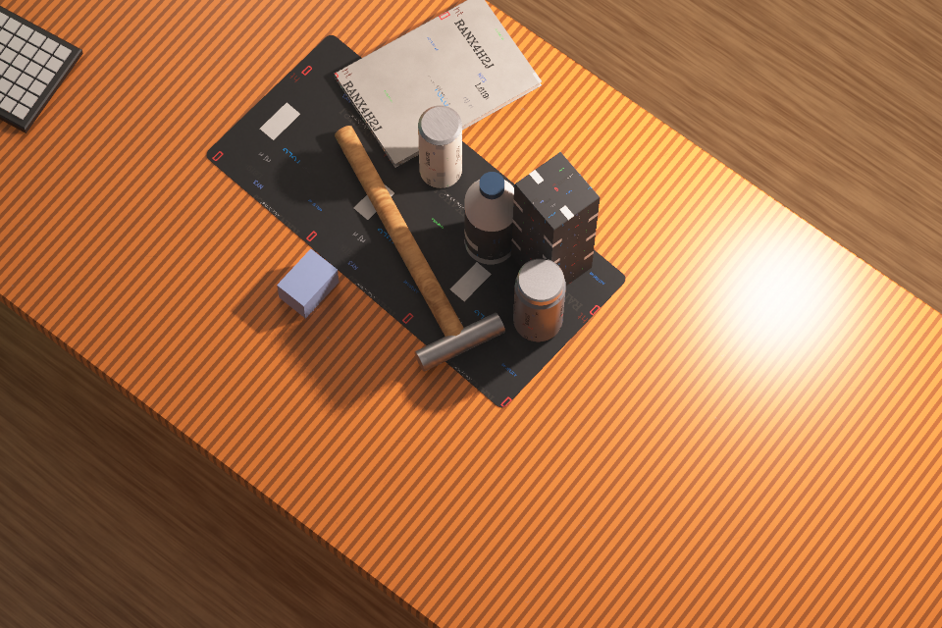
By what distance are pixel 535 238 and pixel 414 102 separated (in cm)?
30.1

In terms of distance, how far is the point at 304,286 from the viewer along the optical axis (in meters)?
3.240

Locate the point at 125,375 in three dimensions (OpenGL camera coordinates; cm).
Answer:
(-41.8, -7.4, -324.1)

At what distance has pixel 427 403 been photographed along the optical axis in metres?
3.229

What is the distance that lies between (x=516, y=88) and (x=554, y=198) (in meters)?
0.316

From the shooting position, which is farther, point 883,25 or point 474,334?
point 883,25

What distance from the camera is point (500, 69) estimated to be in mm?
3379

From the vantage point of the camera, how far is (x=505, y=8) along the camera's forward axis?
414.7cm

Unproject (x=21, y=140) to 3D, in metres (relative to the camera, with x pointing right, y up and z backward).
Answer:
(-0.563, 0.217, -3.355)

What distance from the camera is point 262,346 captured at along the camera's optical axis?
3.255m

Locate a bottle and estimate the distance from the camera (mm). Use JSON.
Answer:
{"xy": [489, 219], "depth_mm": 3177}

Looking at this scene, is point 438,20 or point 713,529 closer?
point 713,529

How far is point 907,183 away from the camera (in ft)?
13.255

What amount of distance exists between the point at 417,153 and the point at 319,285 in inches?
8.98

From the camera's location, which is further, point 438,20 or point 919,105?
point 919,105

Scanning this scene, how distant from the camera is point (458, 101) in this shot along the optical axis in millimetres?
3362

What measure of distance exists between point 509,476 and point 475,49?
1.849ft

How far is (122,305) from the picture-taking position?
128.90 inches

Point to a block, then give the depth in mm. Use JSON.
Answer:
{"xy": [308, 284], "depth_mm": 3241}
